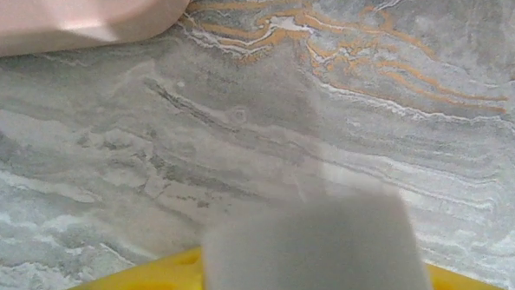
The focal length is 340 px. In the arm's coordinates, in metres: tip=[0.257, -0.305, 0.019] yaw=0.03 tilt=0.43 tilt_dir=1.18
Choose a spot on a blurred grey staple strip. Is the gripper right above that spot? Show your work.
Blurred grey staple strip: at (312, 265)
Where the gripper would land: (286, 263)
Error right in the picture ≈ 0.000 m
Error up in the picture ≈ 0.011 m
Picture right, in the arm's axes = (cos(yaw), sin(yaw)) = (cos(0.03), sin(0.03)) = (1.000, 0.030)
Picture up, in the arm's axes = (-sin(yaw), cos(yaw)) = (-0.030, 1.000)
Move = error right × picture right + error up × picture up = 0.000 × (1.000, 0.030) + 0.011 × (-0.030, 1.000) = (0.000, 0.011) m
New position = tip + move = (0.257, -0.305) + (0.000, 0.011) = (0.257, -0.294) m
Length of the move = √(0.000² + 0.011²) = 0.011 m
Lined up (within 0.02 m)? 0.011 < 0.02, so yes
